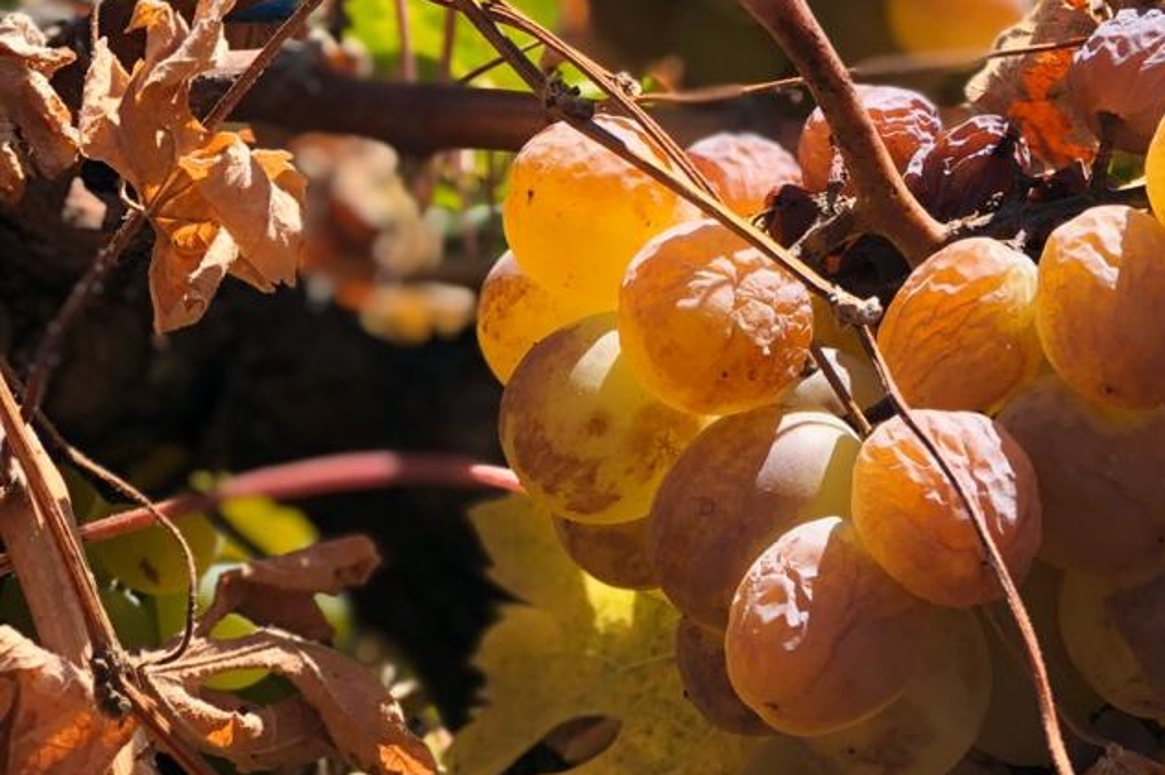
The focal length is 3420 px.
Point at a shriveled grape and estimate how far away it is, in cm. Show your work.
Position in the image: (938, 512)
Opposite edges: (885, 421), (999, 593)
Size in the image = sqrt((999 - 885)^2 + (593 - 421)^2) = 206 px
Actual size ≈ 1.9 cm
Depth = focal length * actual size / size in the image = 3420 * 1.9 / 206 = 31.5 cm
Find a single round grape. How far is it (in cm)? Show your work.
Position in the image: (743, 500)
Opposite edges: (660, 585), (831, 416)
Size in the image = sqrt((831 - 660)^2 + (585 - 416)^2) = 240 px
Actual size ≈ 2.3 cm
Depth = focal length * actual size / size in the image = 3420 * 2.3 / 240 = 32.8 cm
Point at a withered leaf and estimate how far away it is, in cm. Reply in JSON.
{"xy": [191, 155], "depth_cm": 32.7}
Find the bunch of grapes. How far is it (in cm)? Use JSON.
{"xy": [1005, 447], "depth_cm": 31.5}
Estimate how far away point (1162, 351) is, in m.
0.31
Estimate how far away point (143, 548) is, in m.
0.37
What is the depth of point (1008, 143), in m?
0.35
